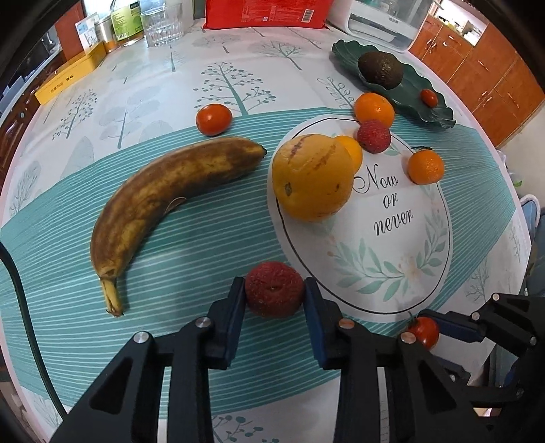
Depth to point 212,327, please. Tell me briefly.
Answer: Looks like 7.6 centimetres.
Under 10 centimetres from the camera, point 327,90?
Answer: No.
Report the point-to-point distance between point 327,90 and point 244,239. Tell me briefly.
Answer: They're about 21.1 centimetres apart.
Depth to point 124,143, please. Tell me briefly.
Answer: I'd estimate 15.4 centimetres.
